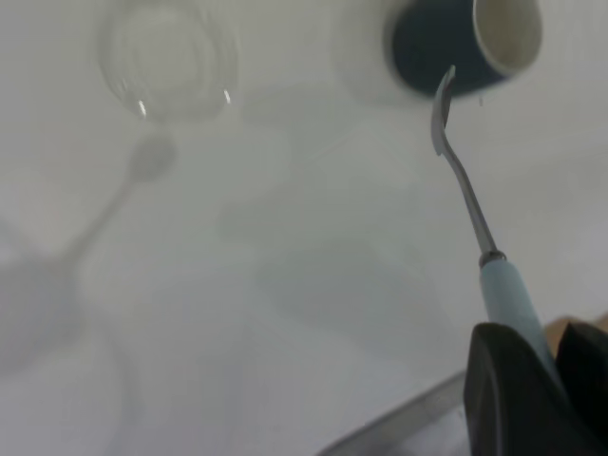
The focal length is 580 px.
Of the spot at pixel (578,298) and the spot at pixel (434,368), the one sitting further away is the spot at pixel (578,298).
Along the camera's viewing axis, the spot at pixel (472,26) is 16.1 in out.
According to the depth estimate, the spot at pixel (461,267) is 20.9 in from the camera.
